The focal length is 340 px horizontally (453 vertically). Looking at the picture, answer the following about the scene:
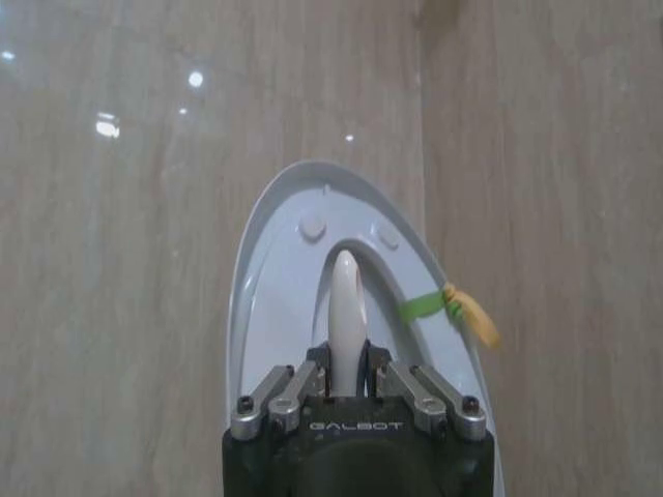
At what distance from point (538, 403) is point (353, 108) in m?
0.678

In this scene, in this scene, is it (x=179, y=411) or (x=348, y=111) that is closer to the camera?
(x=179, y=411)

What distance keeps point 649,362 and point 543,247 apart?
231 mm

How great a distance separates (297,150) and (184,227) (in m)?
0.285

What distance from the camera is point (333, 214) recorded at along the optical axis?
1.575ft

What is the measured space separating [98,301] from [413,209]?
30.37 inches

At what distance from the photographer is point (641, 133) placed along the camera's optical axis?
1.944ft

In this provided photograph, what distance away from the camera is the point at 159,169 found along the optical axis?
61.4cm

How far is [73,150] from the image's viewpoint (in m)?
0.547

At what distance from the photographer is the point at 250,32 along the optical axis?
74.8cm

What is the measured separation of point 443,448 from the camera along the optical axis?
0.400 feet

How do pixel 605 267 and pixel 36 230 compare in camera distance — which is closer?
pixel 36 230

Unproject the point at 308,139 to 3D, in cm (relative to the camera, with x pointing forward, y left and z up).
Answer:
(79.9, 6.1, 19.9)

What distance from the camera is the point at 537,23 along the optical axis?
2.506ft

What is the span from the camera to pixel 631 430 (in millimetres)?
573

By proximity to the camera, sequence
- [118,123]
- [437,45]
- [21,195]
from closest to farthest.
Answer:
[21,195] → [118,123] → [437,45]

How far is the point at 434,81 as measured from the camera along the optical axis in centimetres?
100.5

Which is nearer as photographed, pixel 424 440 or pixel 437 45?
pixel 424 440

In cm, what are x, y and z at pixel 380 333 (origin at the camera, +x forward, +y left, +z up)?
(50.7, -7.1, -9.5)

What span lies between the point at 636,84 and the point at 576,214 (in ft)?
0.641

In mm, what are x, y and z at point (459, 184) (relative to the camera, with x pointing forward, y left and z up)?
(909, -343, 134)

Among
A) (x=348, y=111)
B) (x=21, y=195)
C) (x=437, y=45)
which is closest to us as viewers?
(x=21, y=195)

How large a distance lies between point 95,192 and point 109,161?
47 millimetres
